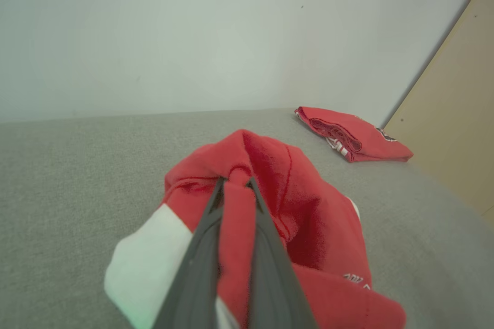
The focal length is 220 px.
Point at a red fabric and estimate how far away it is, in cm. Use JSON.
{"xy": [370, 145], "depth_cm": 37.0}
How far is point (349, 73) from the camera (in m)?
0.76
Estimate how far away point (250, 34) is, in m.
0.50
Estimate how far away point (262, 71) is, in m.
0.58
